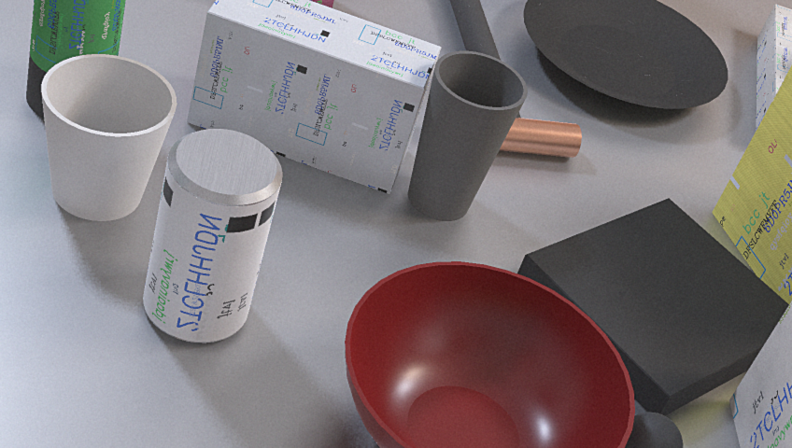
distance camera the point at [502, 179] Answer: 101.2 cm.
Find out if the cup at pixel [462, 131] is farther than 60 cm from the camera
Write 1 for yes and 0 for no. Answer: 1
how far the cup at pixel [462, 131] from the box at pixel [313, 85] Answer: 11.1 cm.
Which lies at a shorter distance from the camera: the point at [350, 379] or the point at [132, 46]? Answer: The point at [350, 379].
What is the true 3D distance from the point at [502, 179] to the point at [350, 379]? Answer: 31.6 cm.
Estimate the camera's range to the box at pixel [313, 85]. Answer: 92.2 cm.
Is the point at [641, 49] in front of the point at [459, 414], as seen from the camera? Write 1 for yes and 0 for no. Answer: 0
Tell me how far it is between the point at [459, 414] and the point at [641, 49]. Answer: 50.9 cm.
